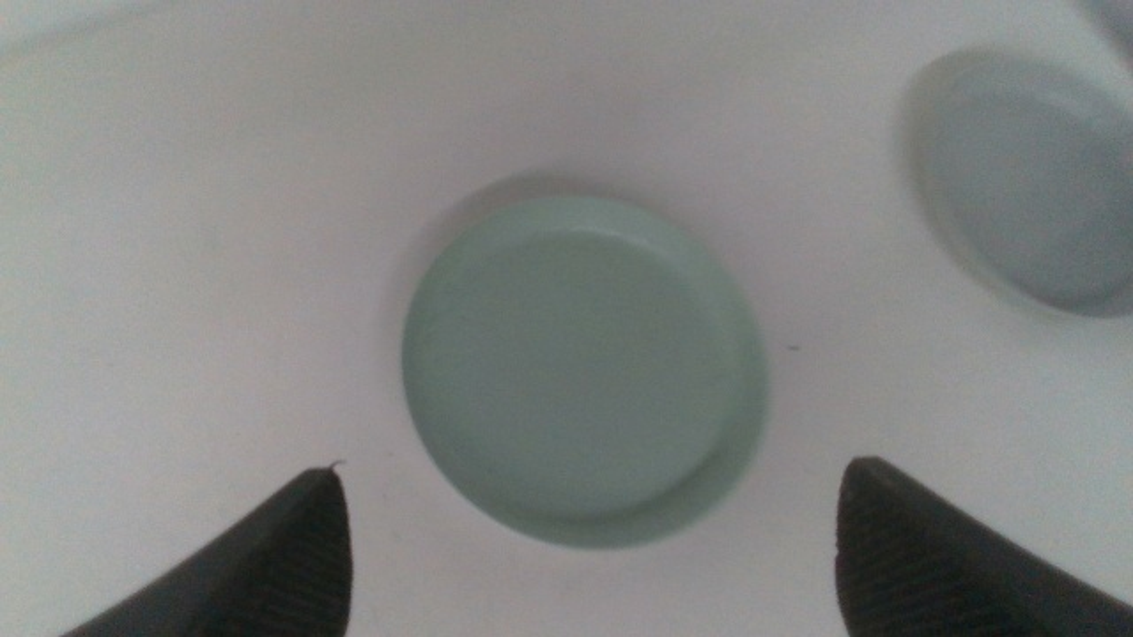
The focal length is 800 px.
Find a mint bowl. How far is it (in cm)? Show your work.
Position in the image: (585, 368)
Endpoints: (402, 371), (765, 371)
Size in the image = 765 - 402 = 363 px
True size: about 18.3 cm
Distance = focal length * true size / size in the image = 800 * 18.3 / 363 = 40.3 cm
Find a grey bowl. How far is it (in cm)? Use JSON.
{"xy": [1038, 168], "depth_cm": 52.7}
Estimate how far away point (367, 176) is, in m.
0.441
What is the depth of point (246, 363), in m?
0.391
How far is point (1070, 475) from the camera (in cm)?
44.6
